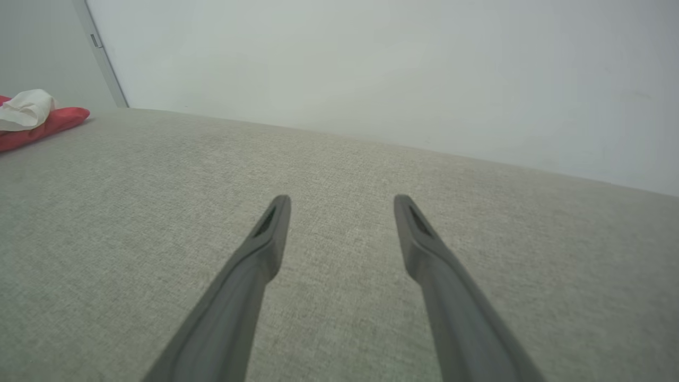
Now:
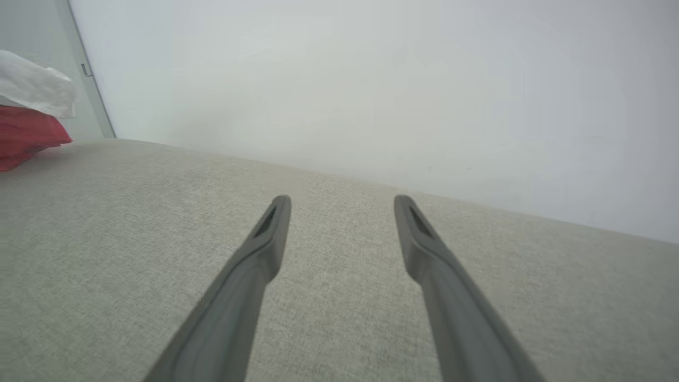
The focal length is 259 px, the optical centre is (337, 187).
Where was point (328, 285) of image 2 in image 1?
[361, 241]
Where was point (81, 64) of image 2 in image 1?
[91, 35]
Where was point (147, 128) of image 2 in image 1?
[160, 100]
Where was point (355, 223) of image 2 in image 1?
[384, 181]
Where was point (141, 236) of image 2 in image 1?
[161, 195]
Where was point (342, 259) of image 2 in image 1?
[374, 215]
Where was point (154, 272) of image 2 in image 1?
[177, 228]
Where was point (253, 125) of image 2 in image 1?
[268, 91]
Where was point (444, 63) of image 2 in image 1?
[476, 12]
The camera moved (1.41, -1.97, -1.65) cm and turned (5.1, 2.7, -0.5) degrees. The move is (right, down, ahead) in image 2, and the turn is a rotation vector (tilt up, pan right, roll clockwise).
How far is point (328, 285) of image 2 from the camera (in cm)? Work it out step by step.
In image 1: (361, 241)
Lens distortion: small
With the camera's turn undone = (361, 241) rotated by (-5.1, -2.7, 0.5) degrees = (349, 266)
Shift in x = 349 − 328 = 21 px
Pixels from centre = 349 − 337 = 12 px
Depth = (focal length × move right − pixels from centre × move ahead) ÷ shift = (259 × 1.41 − 12 × (-1.65)) ÷ 21 = (365.19 − (-19.8)) ÷ 21 = 384.99 ÷ 21 = 18.3 cm
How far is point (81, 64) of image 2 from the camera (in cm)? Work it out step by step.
In image 1: (91, 35)
Lens distortion: too large to triangulate
Depth by eye ≈ 70.0 cm
